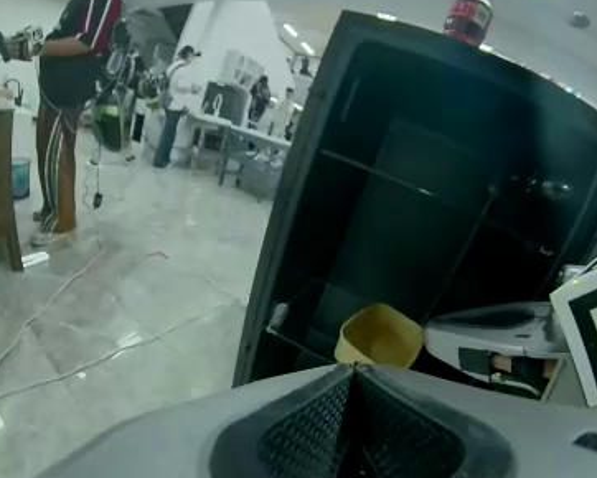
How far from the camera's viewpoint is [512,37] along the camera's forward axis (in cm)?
154.5

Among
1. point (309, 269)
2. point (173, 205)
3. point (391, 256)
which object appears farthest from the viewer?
point (173, 205)

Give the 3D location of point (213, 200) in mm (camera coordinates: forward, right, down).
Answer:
(2570, -884, -398)

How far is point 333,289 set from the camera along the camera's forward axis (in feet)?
2.130

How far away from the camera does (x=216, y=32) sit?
307.5 cm

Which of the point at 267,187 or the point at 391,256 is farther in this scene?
the point at 267,187

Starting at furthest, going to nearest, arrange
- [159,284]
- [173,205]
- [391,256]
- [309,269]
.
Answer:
1. [173,205]
2. [159,284]
3. [391,256]
4. [309,269]

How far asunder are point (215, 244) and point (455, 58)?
5.874 ft

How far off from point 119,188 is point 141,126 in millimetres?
1722

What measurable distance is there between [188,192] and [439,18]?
128.11 inches

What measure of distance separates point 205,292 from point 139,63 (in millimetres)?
3694

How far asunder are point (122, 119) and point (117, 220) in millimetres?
2533

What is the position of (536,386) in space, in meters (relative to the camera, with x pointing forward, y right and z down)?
(0.094, 0.137, 0.090)

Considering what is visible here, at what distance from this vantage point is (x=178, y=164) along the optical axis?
3.293 meters

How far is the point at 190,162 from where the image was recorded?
339.6cm

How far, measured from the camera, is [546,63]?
1483mm

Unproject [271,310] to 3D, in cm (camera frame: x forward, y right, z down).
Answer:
(38.3, -4.4, 11.1)

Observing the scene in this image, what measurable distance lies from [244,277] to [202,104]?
294.8cm

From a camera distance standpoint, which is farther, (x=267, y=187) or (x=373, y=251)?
(x=267, y=187)

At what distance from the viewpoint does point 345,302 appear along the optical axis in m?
0.643

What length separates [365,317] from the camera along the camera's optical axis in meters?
0.411

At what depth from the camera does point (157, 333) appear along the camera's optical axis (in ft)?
3.220

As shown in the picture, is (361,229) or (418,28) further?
(361,229)
